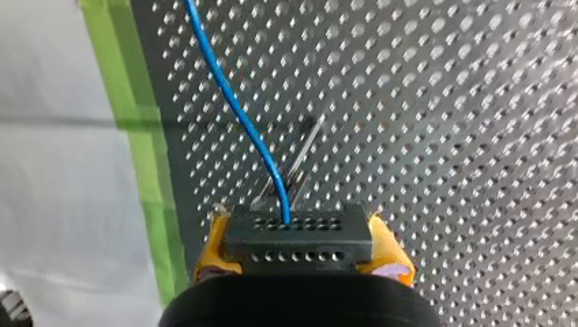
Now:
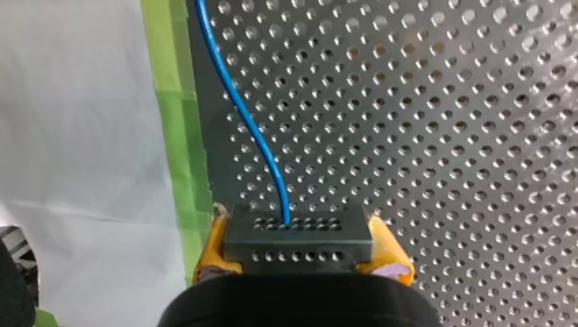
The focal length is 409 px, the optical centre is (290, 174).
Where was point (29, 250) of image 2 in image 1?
[24, 308]
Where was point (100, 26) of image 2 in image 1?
[95, 151]
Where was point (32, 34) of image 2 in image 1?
[35, 150]
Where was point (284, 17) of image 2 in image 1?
[244, 158]
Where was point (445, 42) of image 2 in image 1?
[366, 186]
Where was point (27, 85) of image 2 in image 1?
[30, 185]
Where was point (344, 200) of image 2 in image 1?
hidden
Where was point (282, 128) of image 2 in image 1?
hidden
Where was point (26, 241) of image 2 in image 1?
[22, 302]
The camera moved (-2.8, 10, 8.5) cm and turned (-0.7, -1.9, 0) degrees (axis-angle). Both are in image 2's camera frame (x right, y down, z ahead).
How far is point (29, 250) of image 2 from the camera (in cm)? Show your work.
Match in image 1: (24, 308)
Lens distortion: small
Corrected for the turn = (24, 308) rotated by (0.7, 1.9, 0) degrees = (44, 300)
Parallax in y = 300 − 250 = 50 px
Pixels from centre = 300 − 174 = 126 px
Depth = (focal length × move down − pixels from centre × move ahead) ÷ parallax = (409 × 10 − 126 × 8.5) ÷ 50 = (4090 − 1071) ÷ 50 = 3019 ÷ 50 = 60.4 cm
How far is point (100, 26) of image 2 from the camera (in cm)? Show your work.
Match in image 1: (95, 151)
Lens distortion: small
Corrected for the turn = (95, 151) rotated by (0.7, 1.9, 0) degrees = (111, 146)
Parallax in y = 146 − 26 = 120 px
Pixels from centre = 146 − 174 = -28 px
Depth = (focal length × move down − pixels from centre × move ahead) ÷ parallax = (409 × 10 − (-28) × 8.5) ÷ 120 = (4090 − (-238)) ÷ 120 = 4328 ÷ 120 = 36.1 cm
